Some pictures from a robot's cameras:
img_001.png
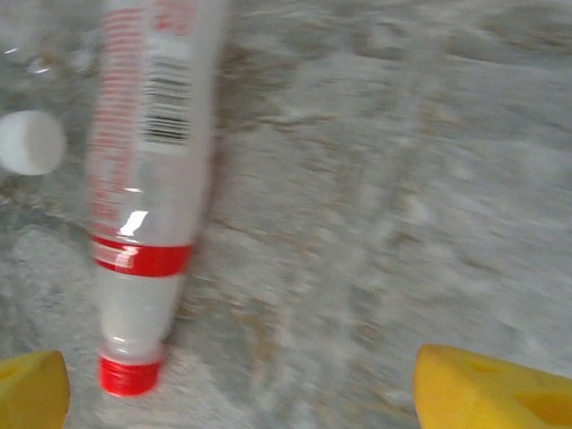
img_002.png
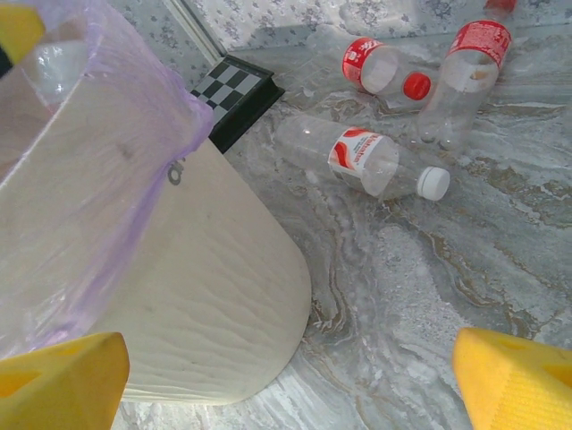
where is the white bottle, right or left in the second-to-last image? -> left
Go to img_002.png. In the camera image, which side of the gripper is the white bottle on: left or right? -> right
